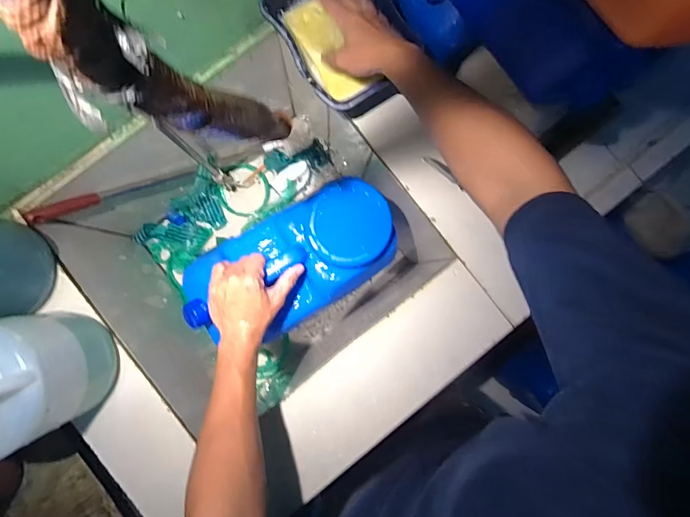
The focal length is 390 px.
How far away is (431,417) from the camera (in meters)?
0.695

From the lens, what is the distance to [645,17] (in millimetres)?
360

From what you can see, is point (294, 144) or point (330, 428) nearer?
point (330, 428)

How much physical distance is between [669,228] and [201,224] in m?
1.254

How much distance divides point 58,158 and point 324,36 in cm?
44.7

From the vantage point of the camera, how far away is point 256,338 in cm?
50.8

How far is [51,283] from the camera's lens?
58.0 cm

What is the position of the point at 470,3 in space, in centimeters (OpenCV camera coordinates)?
(17.1, -34.8, 53.5)

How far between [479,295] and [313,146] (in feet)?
1.795

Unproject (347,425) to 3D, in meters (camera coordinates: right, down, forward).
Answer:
(0.003, 0.256, 0.604)

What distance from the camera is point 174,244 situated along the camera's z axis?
0.949 metres

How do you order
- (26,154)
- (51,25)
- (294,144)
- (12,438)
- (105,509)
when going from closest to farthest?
(51,25), (12,438), (26,154), (105,509), (294,144)

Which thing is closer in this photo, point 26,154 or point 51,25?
point 51,25

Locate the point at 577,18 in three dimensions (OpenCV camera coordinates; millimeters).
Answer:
(241, -250, 408)

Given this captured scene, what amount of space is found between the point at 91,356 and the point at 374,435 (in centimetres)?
41.7

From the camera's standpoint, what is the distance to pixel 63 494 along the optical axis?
2.132 feet

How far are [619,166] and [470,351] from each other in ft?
1.830

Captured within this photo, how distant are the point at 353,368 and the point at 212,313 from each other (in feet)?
0.757

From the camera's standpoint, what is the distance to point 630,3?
35.9cm

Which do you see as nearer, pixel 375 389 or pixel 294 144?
pixel 375 389

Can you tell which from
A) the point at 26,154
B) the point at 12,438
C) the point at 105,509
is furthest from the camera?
the point at 105,509

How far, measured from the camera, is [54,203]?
62.0cm

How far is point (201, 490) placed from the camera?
1.274 feet
